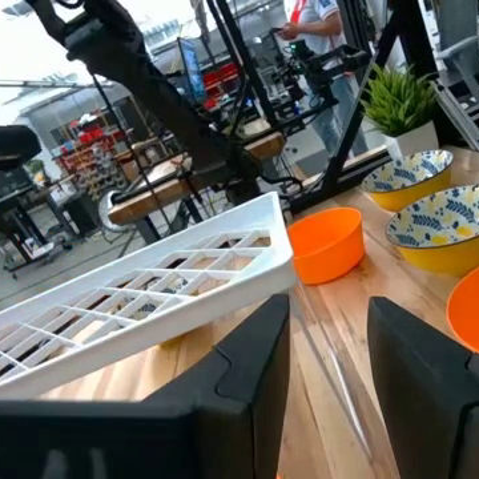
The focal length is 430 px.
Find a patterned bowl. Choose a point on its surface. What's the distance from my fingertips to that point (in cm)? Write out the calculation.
Where the fingertips would meet: at (337, 319), depth: about 11.0 cm
Patterned bowl: at (429, 180), depth: about 52.8 cm
Ahead = object depth - fingertip depth = 52.8 - 11.0 = 41.8 cm
Right of the fingertips: about 15.1 cm
Down from the fingertips: about -9.7 cm
Total distance = sqrt(ahead^2 + right^2 + down^2) = sqrt(41.8^2 + 15.1^2 + (-9.7)^2) = 45.5 cm
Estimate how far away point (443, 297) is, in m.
0.40
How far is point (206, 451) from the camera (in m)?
0.04
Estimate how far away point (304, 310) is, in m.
0.48
